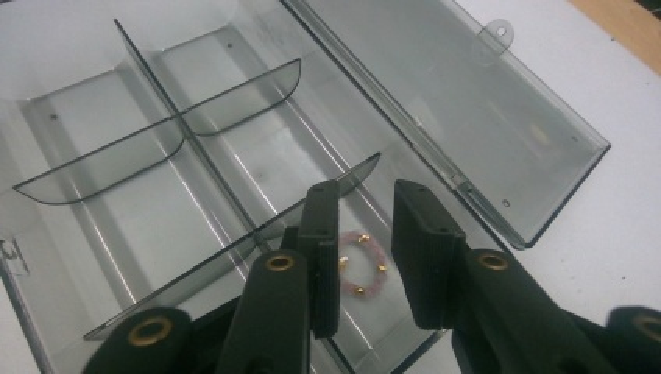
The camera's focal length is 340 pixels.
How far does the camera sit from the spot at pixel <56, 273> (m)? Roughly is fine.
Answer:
0.13 m.
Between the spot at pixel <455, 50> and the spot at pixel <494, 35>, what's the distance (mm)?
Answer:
29 mm.
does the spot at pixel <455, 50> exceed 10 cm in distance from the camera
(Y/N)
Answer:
Y.
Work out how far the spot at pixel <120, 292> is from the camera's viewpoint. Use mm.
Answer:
129 mm.
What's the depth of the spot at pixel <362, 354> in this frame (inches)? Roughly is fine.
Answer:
5 in.
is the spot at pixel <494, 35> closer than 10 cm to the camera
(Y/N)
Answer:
N.
